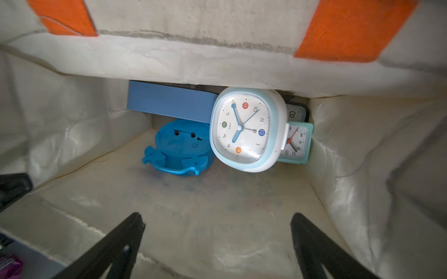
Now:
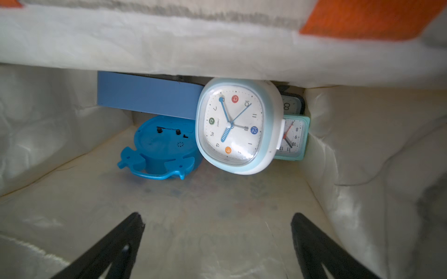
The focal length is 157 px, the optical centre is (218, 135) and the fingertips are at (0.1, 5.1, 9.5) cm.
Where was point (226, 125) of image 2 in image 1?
[237, 128]
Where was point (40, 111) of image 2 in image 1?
[87, 111]
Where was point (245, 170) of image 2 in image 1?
[252, 167]
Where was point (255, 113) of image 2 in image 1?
[263, 118]
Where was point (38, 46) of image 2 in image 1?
[100, 62]
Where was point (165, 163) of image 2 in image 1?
[182, 160]
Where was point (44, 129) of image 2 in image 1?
[88, 126]
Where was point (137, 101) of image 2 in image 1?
[160, 105]
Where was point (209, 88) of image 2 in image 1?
[223, 96]
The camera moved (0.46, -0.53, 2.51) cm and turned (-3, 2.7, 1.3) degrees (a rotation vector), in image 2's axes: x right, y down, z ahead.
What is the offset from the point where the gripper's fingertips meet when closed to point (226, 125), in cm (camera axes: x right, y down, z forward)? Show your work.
In image 1: (237, 128)
Lens distortion: small
With the camera's turn undone = (237, 128) rotated by (3, -2.7, -1.3) degrees = (229, 119)
Disparity in y = 119 - 125 = -6 px, too small to triangulate
Depth: about 17.3 cm
Right of the camera = (x - centre x) * depth / focal length = (226 - 218) * 17.3 / 157 = 0.9 cm
Down from the camera = (y - centre y) * depth / focal length = (125 - 135) * 17.3 / 157 = -1.1 cm
Offset = (right, down, depth) - fingertips = (0.9, -1.1, 17.3) - (0.1, 5.1, 9.5) = (0.8, -6.2, 7.8) cm
Would the fingertips close on that exact spot? no
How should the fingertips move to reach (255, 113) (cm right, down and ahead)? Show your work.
In image 1: (263, 118)
Lens distortion: small
With the camera's turn undone = (263, 118) rotated by (3, -2.7, -1.3) degrees = (255, 109)
Disparity in y = 109 - 113 = -4 px, too small to triangulate
Depth: about 16.2 cm
Right of the camera = (x - centre x) * depth / focal length = (255 - 218) * 16.2 / 157 = 3.8 cm
Down from the camera = (y - centre y) * depth / focal length = (113 - 135) * 16.2 / 157 = -2.3 cm
Offset = (right, down, depth) - fingertips = (3.8, -2.3, 16.2) - (0.1, 5.1, 9.5) = (3.7, -7.4, 6.7) cm
Would the fingertips close on that exact spot? no
